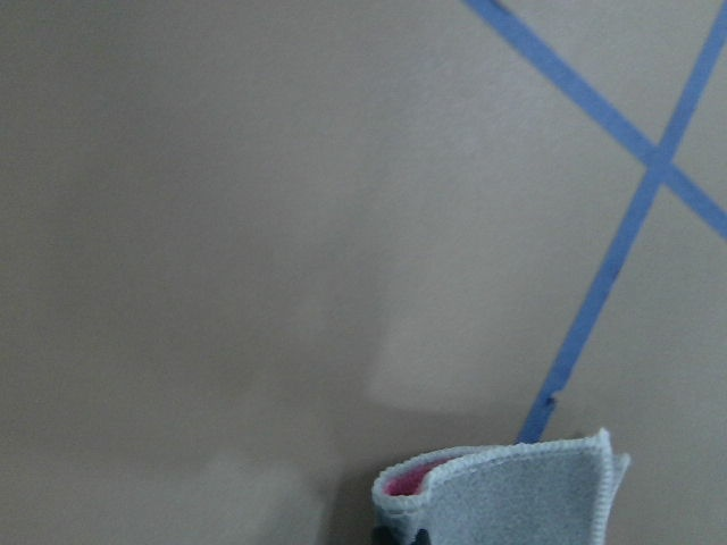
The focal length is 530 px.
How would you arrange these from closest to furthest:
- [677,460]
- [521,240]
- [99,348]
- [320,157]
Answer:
[99,348] → [320,157] → [521,240] → [677,460]

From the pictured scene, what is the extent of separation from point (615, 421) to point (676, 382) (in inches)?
1.48

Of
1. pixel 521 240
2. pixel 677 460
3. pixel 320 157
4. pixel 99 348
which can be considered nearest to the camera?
pixel 99 348

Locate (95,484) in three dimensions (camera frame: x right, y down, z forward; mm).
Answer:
(-78, 61, 154)

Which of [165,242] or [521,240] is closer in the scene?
[165,242]

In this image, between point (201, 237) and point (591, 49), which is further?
point (591, 49)

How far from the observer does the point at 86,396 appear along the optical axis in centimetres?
15.2

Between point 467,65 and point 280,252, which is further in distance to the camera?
point 467,65

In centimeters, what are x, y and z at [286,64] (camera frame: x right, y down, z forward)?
(-2.4, -6.7, 16.7)

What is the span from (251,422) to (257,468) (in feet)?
0.050

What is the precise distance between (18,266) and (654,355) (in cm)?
23.7

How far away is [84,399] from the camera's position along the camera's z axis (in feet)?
0.498

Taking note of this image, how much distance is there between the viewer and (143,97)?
0.504ft

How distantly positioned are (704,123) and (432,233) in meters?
0.143

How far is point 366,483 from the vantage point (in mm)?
182

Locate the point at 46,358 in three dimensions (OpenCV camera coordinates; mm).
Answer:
(-89, 24, 148)

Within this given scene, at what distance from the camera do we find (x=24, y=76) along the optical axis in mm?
143

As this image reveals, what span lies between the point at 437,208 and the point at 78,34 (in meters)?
0.122

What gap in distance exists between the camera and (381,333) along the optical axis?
0.598ft

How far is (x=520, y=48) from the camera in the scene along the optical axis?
197mm

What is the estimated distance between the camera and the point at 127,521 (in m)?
0.157

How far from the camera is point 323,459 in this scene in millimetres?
177

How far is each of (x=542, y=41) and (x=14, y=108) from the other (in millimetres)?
178
